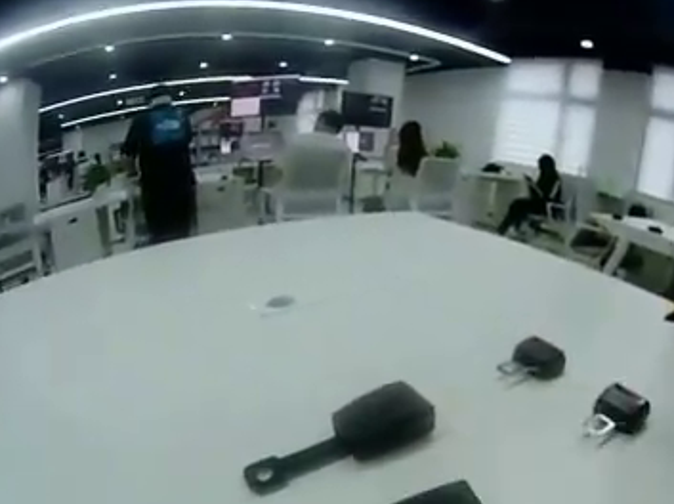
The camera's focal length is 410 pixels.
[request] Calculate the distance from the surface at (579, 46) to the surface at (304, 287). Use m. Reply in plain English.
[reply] That's roughly 5.39 m.
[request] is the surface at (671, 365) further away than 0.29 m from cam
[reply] yes
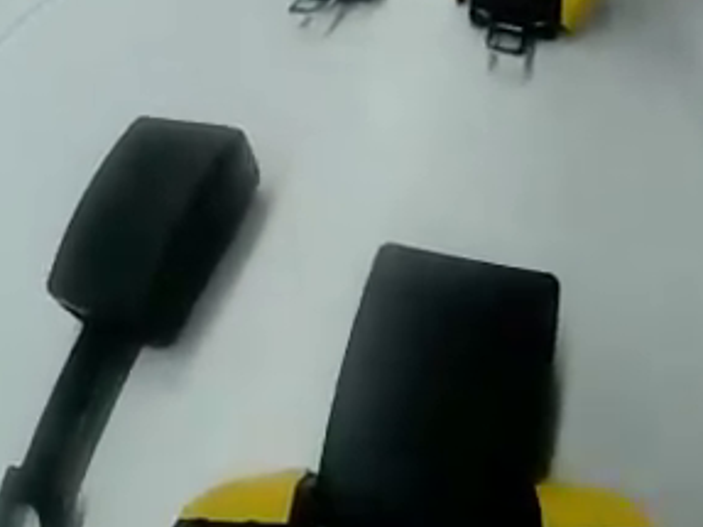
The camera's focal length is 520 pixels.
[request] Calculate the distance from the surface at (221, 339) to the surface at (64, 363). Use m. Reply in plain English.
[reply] That's roughly 0.06 m.
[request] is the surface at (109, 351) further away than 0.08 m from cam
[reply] yes
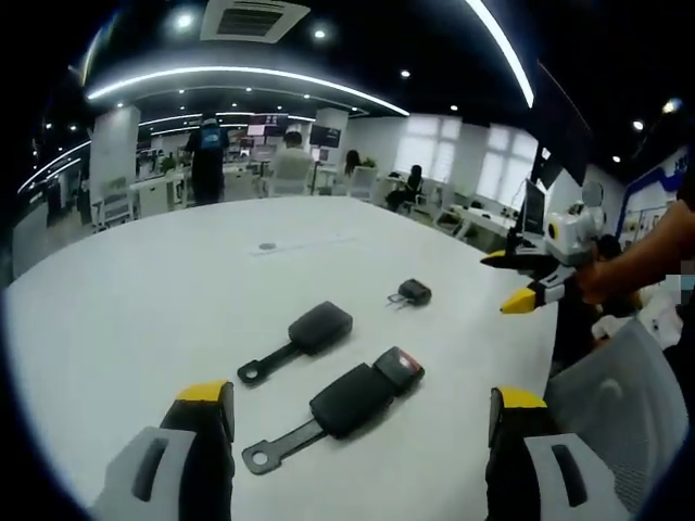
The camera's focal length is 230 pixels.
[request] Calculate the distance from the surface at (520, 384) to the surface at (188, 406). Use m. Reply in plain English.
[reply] That's roughly 0.38 m.
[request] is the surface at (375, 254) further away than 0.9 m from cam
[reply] no
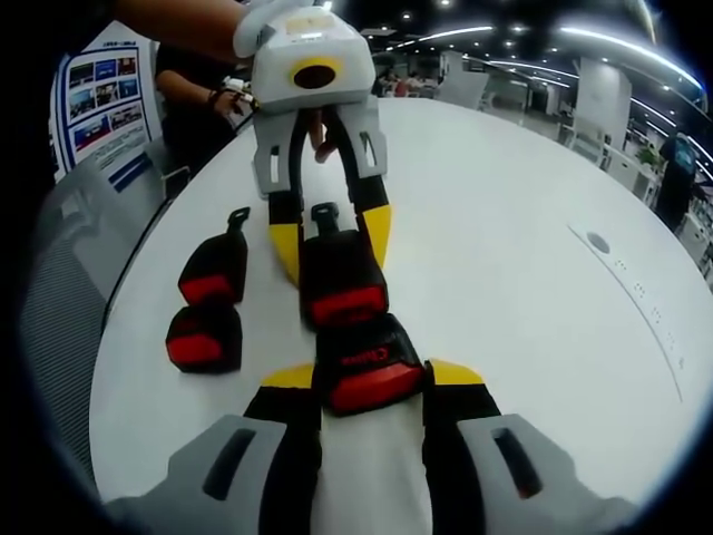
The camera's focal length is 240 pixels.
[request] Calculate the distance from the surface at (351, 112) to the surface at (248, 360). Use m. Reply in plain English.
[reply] That's roughly 0.18 m.
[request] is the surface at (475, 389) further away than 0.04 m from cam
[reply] yes
